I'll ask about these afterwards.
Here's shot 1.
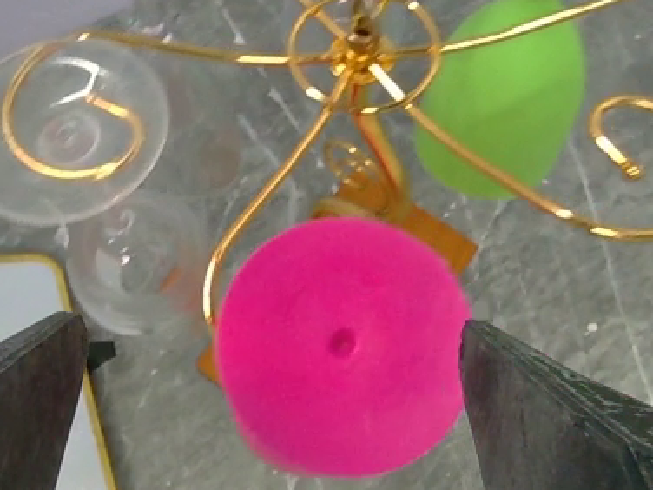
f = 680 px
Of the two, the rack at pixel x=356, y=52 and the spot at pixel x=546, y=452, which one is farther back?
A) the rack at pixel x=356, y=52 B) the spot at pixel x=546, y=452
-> A) the rack at pixel x=356, y=52
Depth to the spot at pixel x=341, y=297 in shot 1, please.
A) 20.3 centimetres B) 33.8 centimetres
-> A) 20.3 centimetres
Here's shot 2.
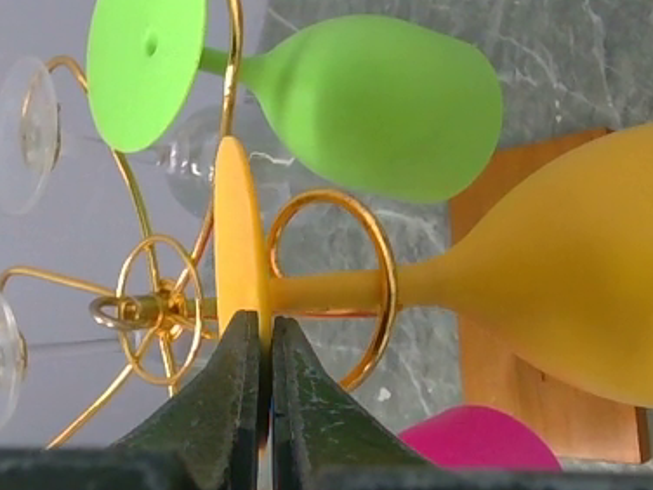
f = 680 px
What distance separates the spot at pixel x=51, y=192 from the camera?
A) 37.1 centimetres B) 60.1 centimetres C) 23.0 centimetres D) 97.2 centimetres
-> B) 60.1 centimetres
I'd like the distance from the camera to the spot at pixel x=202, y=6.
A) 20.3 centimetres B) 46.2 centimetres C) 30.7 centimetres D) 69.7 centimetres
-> A) 20.3 centimetres
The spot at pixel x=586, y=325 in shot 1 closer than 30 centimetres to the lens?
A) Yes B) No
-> B) No
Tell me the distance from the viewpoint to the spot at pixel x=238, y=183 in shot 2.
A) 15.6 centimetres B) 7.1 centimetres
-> A) 15.6 centimetres
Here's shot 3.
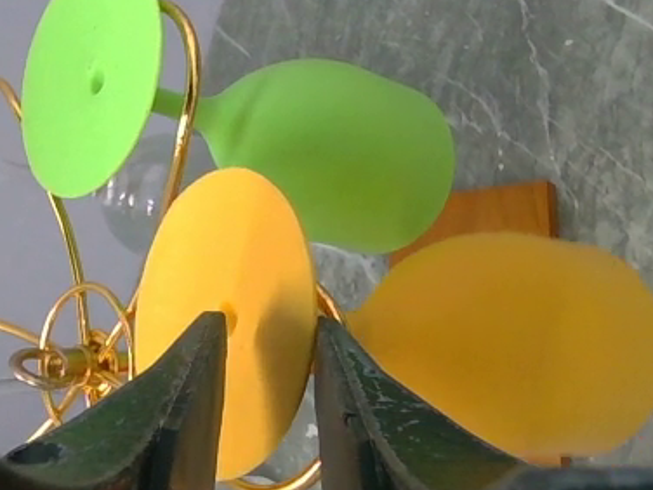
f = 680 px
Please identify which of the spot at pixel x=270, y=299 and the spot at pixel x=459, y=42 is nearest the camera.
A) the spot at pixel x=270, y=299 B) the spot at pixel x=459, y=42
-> A) the spot at pixel x=270, y=299
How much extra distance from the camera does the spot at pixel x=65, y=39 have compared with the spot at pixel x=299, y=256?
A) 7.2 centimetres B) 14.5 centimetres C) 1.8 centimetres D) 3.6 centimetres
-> A) 7.2 centimetres
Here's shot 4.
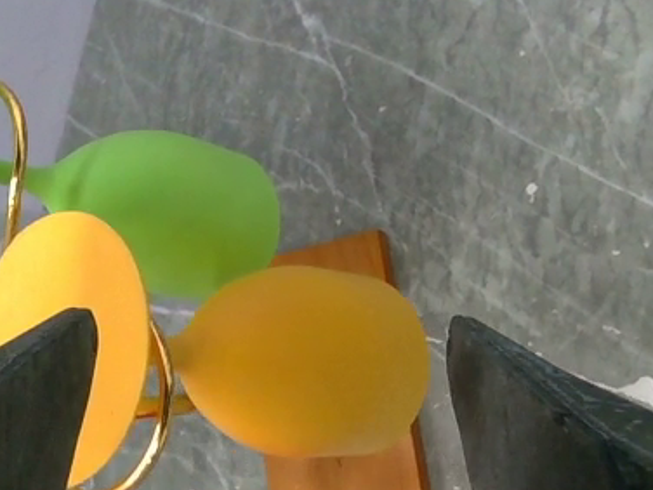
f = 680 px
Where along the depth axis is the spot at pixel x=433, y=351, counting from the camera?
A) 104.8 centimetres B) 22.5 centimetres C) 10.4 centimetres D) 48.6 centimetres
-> D) 48.6 centimetres
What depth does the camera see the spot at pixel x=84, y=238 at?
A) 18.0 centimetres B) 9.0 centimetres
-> A) 18.0 centimetres
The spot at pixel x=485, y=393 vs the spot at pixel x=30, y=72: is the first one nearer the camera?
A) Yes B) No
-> A) Yes
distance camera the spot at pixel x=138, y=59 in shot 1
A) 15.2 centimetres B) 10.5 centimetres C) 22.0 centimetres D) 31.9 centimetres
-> C) 22.0 centimetres
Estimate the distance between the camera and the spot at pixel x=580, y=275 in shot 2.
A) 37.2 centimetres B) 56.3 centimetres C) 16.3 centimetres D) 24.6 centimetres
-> C) 16.3 centimetres
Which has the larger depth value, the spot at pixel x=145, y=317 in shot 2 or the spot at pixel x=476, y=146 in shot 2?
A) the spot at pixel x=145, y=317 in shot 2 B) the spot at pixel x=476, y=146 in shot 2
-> B) the spot at pixel x=476, y=146 in shot 2
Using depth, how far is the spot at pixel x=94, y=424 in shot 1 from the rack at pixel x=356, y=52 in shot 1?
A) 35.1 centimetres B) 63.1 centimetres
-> A) 35.1 centimetres
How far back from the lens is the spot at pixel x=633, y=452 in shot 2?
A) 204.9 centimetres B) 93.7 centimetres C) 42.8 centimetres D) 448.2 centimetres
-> C) 42.8 centimetres
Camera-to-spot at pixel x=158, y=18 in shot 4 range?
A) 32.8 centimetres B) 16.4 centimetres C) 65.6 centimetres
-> C) 65.6 centimetres
